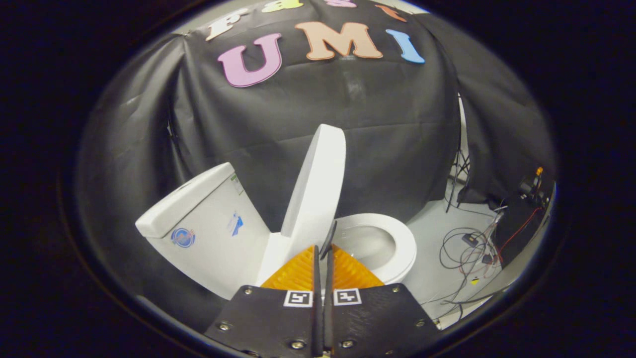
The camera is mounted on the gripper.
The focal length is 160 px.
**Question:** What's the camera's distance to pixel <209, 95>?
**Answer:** 20.6 inches

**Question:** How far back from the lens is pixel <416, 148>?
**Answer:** 27.9 inches

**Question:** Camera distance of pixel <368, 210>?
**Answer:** 33.9 inches

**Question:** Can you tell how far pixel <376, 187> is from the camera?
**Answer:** 31.4 inches

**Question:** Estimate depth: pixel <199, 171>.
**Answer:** 21.7 inches

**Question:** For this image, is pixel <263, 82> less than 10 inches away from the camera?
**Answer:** no

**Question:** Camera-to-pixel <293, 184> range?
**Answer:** 30.2 inches

